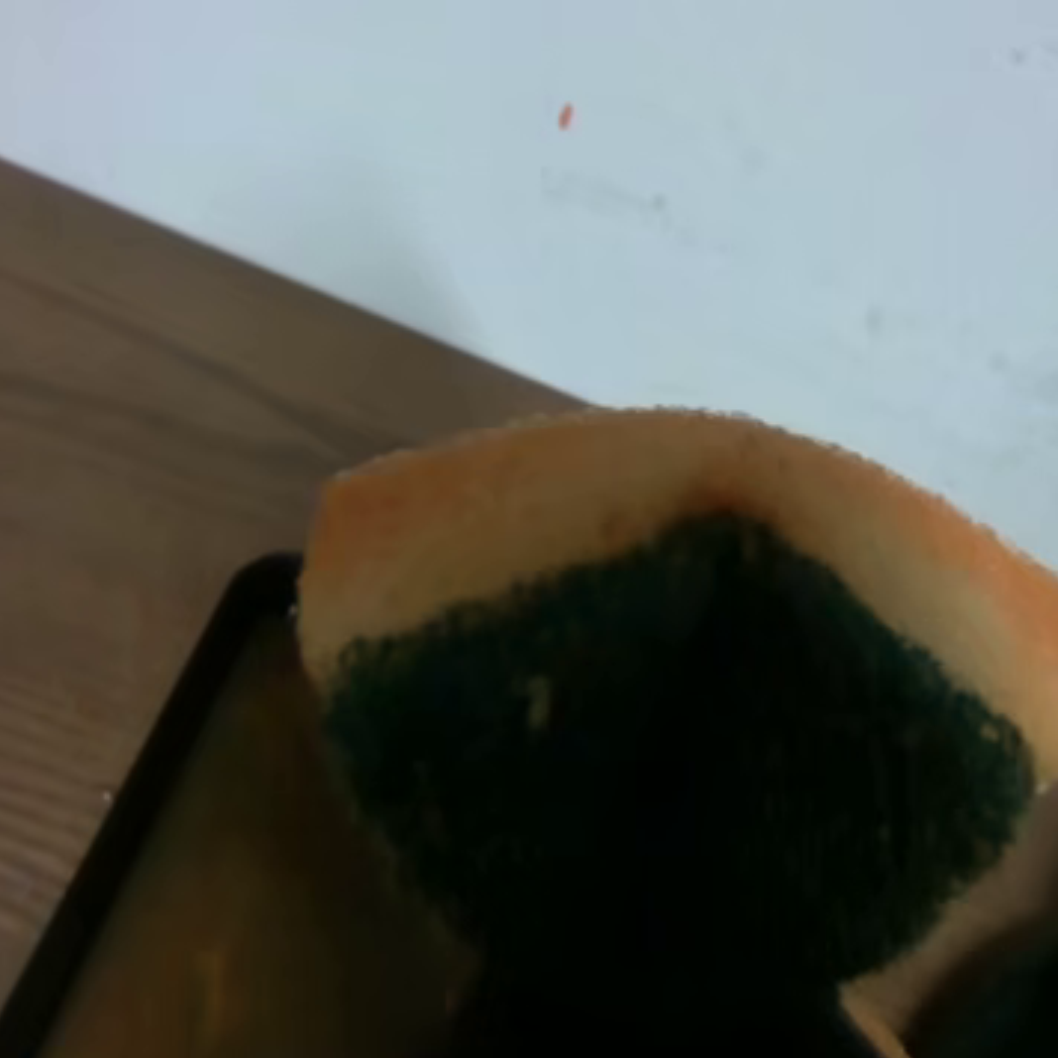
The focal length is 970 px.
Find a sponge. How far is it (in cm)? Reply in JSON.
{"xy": [699, 673], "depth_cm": 6.6}
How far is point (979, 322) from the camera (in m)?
0.472
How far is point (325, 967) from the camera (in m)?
0.370
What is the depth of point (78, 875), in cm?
35.8
